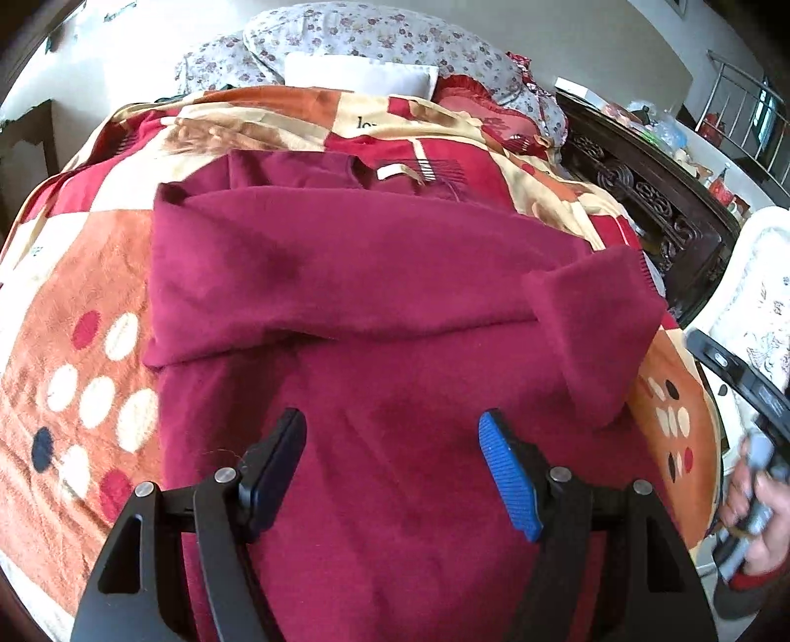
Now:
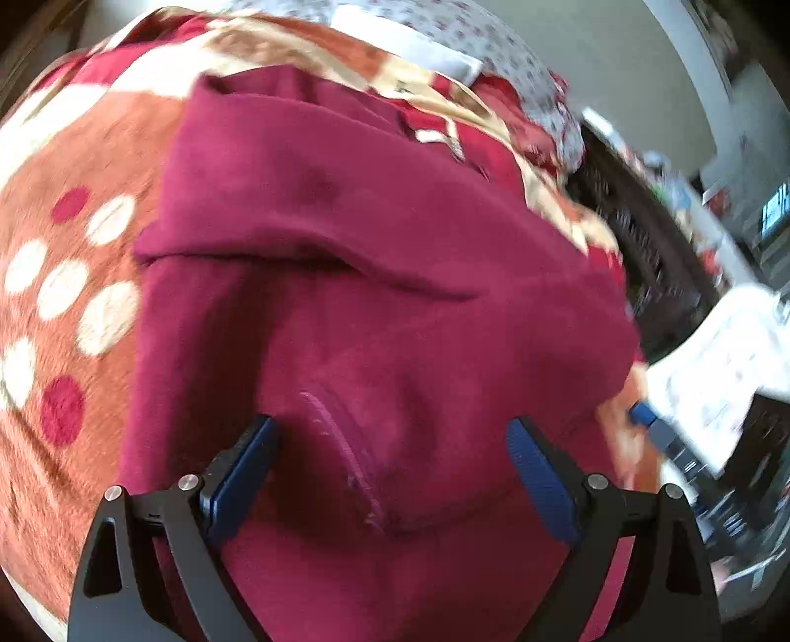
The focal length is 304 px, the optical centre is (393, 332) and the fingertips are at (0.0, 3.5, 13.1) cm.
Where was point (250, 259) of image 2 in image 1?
[233, 352]
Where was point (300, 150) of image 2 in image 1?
[257, 238]
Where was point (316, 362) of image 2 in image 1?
[311, 427]
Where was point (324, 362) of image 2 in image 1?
[314, 425]
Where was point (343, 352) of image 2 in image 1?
[330, 414]
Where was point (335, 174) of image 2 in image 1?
[293, 250]
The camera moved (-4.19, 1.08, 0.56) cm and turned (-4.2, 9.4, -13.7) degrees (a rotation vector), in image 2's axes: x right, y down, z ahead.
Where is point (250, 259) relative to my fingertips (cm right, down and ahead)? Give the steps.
Match in image 1: (233, 352)
Lens distortion: too large to triangulate
Estimated depth ≈ 12.4 cm
Right of the camera ≈ -6.5 cm
Down from the camera ≈ -3.3 cm
From the fingertips = (right, down, depth) − fingertips = (-6.5, -3.3, 12.4) − (0.0, 3.5, 13.1) = (-6.5, -6.8, -0.7) cm
Would closing now pinch that exact spot? no
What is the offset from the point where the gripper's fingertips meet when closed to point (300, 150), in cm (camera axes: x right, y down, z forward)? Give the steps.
Match in image 1: (257, 238)
Lens distortion: significant, but it mostly cancels in the depth
Without the rotation = (257, 238) rotated by (4.2, -9.4, 13.7) degrees = (220, 164)
Parallax in x = 220 − 300 = -80 px
Pixels from centre = 220 − 393 = -173 px
Depth = (focal length × move right − pixels from centre × move ahead) ÷ parallax = (304 × (-4.19) − (-173) × 0.56) ÷ (-80) = (-1273.76 − (-96.88)) ÷ (-80) = -1176.88 ÷ (-80) = 14.7 cm
Right of the camera ≈ -5.3 cm
Down from the camera ≈ -10.5 cm
From the fingertips = (right, down, depth) − fingertips = (-5.3, -10.5, 14.7) − (0.0, 3.5, 13.1) = (-5.3, -14.0, 1.6) cm
Would closing now pinch that exact spot? no
